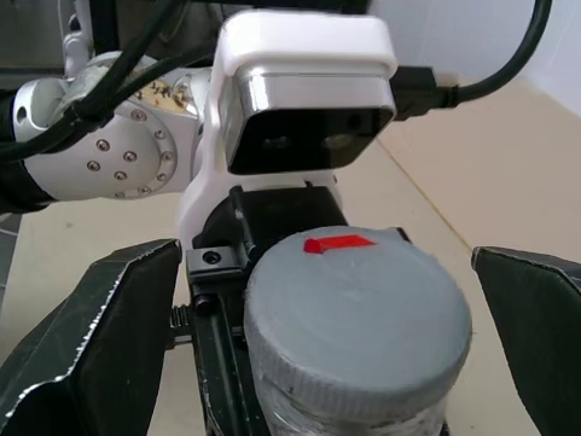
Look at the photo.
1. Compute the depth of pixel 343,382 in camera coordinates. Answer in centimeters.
8.3 cm
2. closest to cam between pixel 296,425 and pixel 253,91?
Pixel 296,425
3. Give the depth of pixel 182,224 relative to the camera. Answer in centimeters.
16.6 cm
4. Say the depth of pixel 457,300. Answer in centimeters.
9.5 cm
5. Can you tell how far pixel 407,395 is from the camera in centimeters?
8.4 cm
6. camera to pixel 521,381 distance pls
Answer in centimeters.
8.7 cm
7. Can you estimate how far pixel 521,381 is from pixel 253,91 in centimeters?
8.3 cm
